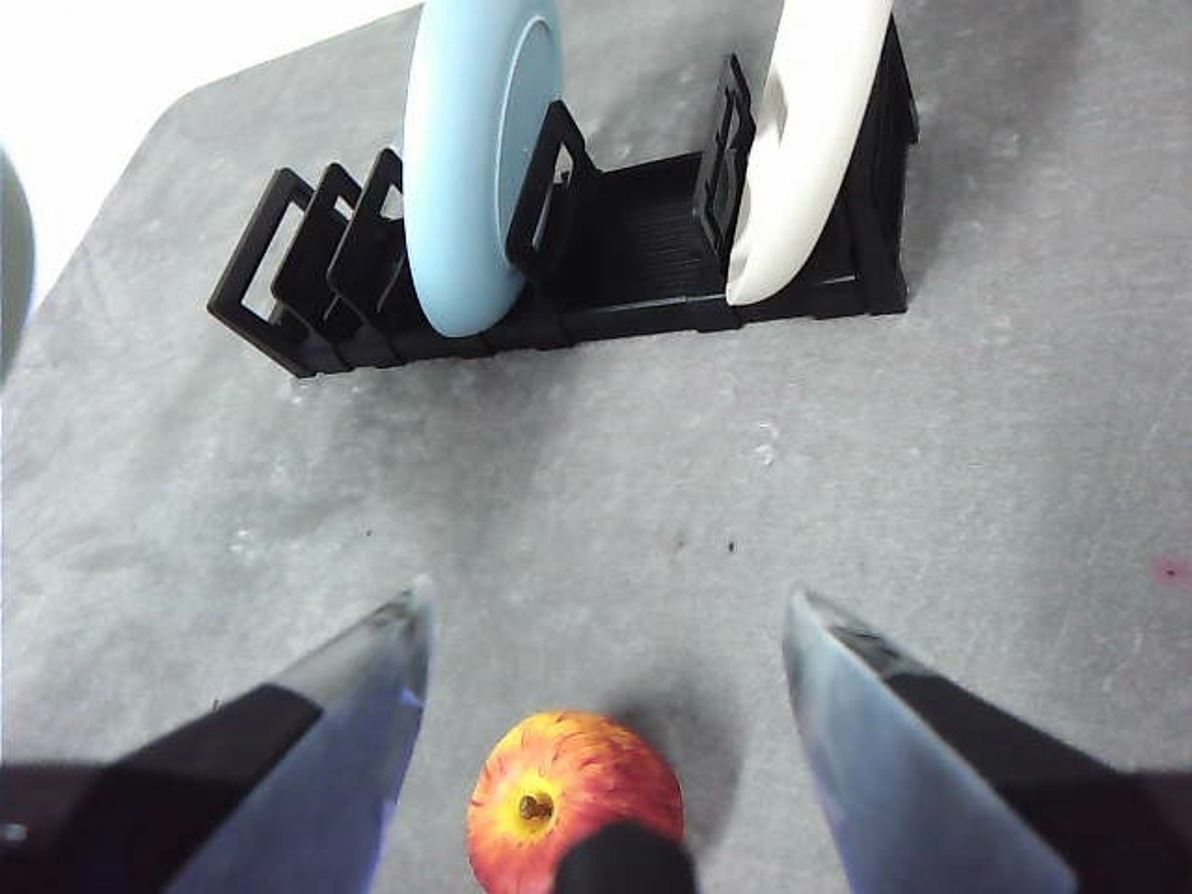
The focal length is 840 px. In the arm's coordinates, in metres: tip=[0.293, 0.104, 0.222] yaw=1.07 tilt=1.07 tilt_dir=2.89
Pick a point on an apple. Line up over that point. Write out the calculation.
Apple: at (568, 773)
Where the gripper would land: (861, 861)
Gap right in the picture ~ -0.081 m
Gap up in the picture ~ 0.021 m
Picture right, in the arm's axes = (cos(yaw), sin(yaw)) = (cos(1.07), sin(1.07)) = (0.480, 0.877)
Picture up, in the arm's axes = (-sin(yaw), cos(yaw)) = (-0.877, 0.480)
Move = gap right * picture right + gap up * picture up = -0.081 * (0.480, 0.877) + 0.021 * (-0.877, 0.480) = (-0.057, -0.061) m
Target = tip + move = (0.293, 0.104) + (-0.057, -0.061) = (0.236, 0.043) m
Length of the move = sqrt((-0.057)**2 + (-0.061)**2) = 0.083 m
Lined up to begin with (within 0.02 m)? 0.083 >= 0.02, so no
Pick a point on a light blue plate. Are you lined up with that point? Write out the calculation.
Light blue plate: at (487, 69)
Where the gripper would land: (861, 861)
Gap right in the picture ~ -0.071 m
Gap up in the picture ~ 0.267 m
Picture right, in the arm's axes = (cos(yaw), sin(yaw)) = (cos(1.07), sin(1.07)) = (0.480, 0.877)
Picture up, in the arm's axes = (-sin(yaw), cos(yaw)) = (-0.877, 0.480)
Move = gap right * picture right + gap up * picture up = -0.071 * (0.480, 0.877) + 0.267 * (-0.877, 0.480) = (-0.268, 0.066) m
Target = tip + move = (0.293, 0.104) + (-0.268, 0.066) = (0.025, 0.170) m
Length of the move = sqrt((-0.268)**2 + 0.066**2) = 0.276 m
Lined up (within 0.02 m)? 0.276 >= 0.02, so no
